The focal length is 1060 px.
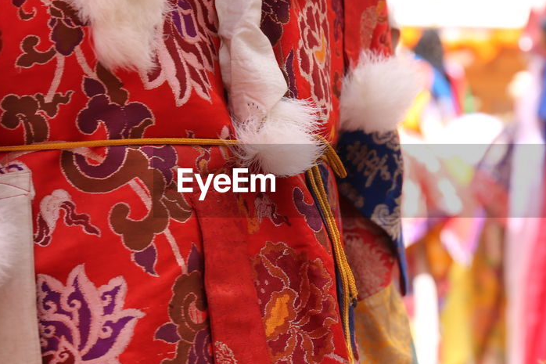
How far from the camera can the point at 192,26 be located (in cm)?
85

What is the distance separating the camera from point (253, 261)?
0.87m

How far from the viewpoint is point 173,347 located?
2.62 ft

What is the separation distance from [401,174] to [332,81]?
0.48ft

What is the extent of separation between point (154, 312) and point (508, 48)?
819cm

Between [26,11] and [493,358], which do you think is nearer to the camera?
[26,11]

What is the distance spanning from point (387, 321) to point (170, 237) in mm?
365

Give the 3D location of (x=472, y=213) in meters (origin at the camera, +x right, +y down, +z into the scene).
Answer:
(0.57, 0.09, 2.99)

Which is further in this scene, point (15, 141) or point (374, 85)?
point (374, 85)

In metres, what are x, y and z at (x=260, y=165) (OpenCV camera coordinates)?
(-0.01, -0.01, 0.87)

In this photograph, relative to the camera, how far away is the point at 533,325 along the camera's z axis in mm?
2763

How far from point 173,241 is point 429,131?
8.41 feet

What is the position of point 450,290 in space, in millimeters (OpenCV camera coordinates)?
(513, 312, 3051)

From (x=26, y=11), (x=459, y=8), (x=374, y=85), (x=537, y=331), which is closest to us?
(x=26, y=11)

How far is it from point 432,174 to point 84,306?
225cm

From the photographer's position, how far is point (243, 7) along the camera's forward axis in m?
0.86

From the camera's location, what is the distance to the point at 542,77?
2948mm

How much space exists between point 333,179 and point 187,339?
27cm

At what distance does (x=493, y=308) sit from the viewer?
3.01 meters

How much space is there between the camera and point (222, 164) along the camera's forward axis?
851mm

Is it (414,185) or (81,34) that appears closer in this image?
(81,34)

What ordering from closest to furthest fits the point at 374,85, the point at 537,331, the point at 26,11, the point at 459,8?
the point at 26,11, the point at 374,85, the point at 537,331, the point at 459,8

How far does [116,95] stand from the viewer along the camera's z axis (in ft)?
2.66
